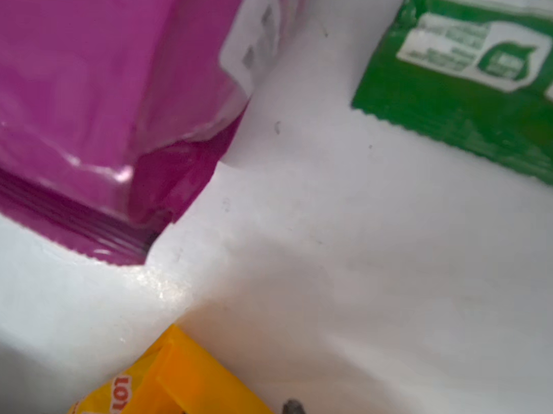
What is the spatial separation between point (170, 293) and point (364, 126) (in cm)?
8.3

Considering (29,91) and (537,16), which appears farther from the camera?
(537,16)

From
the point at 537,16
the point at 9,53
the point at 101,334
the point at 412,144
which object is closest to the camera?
the point at 9,53

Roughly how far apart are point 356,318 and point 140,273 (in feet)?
0.253

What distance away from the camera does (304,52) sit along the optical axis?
101 millimetres

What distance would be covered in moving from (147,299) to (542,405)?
136 millimetres

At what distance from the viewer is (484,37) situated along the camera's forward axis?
8.2 centimetres

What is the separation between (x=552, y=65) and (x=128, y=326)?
14.2 cm

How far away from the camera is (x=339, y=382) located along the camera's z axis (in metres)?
0.122

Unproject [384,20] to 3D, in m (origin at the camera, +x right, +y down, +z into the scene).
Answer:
(0.028, -0.047, 0.099)

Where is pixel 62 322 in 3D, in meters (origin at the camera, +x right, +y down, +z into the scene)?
(-0.086, 0.043, 0.126)

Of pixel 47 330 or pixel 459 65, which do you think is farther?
pixel 47 330

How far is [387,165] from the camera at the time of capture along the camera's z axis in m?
0.106

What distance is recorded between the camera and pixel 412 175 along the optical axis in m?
0.106

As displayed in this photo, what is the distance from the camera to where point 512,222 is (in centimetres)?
10.7

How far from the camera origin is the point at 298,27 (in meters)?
0.100

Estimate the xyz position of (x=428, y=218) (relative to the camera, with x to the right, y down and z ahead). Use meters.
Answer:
(0.045, 0.004, 0.108)

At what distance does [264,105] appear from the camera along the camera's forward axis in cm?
10.5

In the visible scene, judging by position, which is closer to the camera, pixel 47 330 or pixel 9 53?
pixel 9 53

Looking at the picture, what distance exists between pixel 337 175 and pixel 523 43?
0.162 ft

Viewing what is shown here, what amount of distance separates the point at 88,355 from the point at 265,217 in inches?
3.55

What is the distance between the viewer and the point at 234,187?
11.1 cm

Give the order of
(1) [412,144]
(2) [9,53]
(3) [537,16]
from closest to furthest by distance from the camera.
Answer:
1. (2) [9,53]
2. (3) [537,16]
3. (1) [412,144]
